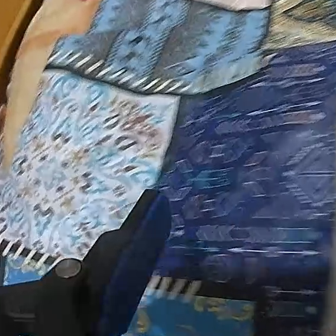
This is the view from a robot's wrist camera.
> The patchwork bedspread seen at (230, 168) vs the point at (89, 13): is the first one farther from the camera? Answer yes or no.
no
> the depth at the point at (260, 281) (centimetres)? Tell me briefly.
Somewhere near 17.5 centimetres.
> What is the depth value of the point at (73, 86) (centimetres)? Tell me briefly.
27.8 centimetres.
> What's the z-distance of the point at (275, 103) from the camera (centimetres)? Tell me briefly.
About 21.3 centimetres from the camera.
